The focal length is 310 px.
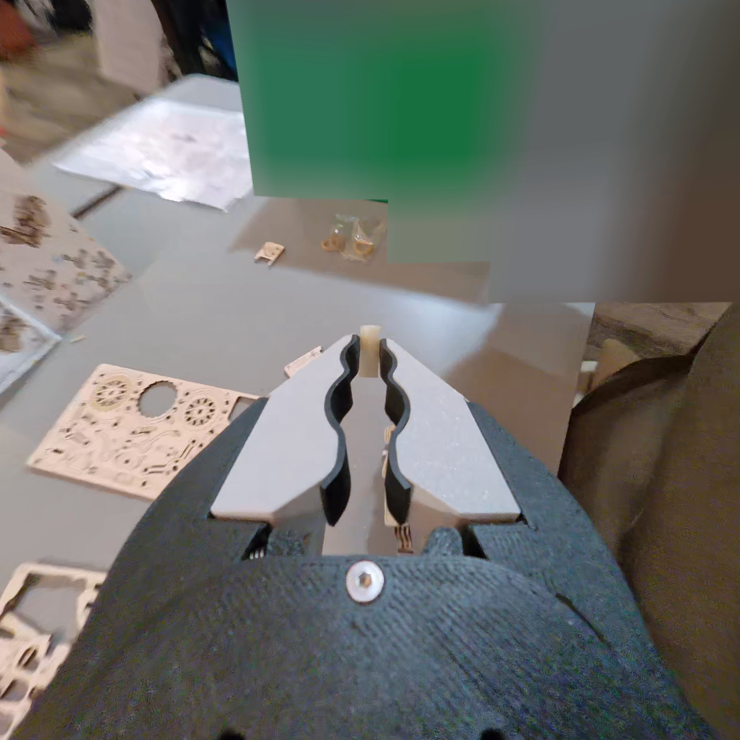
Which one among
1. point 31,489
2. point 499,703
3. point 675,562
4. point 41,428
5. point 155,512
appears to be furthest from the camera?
point 41,428

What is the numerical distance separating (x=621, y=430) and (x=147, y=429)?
14.47 inches

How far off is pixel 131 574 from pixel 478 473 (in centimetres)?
7.0

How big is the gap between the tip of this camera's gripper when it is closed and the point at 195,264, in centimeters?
28.5

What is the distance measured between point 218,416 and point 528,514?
243 mm

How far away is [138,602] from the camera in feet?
0.167

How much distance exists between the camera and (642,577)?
0.586 feet

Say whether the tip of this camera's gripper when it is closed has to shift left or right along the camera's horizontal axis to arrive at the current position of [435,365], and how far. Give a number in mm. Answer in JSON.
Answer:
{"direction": "right", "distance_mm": 57}

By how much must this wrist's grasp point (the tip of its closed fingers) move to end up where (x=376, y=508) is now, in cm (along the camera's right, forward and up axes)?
(0.5, 6.6, -11.2)

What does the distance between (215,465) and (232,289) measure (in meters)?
0.289

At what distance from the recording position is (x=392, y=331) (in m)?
0.292

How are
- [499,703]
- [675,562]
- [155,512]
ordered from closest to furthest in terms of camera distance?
[499,703] < [155,512] < [675,562]

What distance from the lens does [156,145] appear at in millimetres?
463

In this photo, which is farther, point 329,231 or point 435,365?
point 329,231

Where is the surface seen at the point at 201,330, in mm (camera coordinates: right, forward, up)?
(-160, 296, 38)

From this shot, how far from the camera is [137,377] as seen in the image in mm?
269

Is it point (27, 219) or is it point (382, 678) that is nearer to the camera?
point (382, 678)

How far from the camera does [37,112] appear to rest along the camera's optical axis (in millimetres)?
2119

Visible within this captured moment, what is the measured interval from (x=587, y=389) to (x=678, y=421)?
0.117m

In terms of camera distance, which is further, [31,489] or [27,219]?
[27,219]

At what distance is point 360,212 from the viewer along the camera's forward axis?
379 millimetres

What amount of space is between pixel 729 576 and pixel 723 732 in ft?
0.212

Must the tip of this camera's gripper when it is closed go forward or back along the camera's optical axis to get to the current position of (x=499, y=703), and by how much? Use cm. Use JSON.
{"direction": "back", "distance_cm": 11.4}

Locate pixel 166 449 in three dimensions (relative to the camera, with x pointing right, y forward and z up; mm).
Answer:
(-156, 238, -61)

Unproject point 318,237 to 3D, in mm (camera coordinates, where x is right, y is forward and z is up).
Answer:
(-59, 358, 153)

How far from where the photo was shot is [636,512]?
0.205 metres

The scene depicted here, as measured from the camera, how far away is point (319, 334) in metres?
0.291
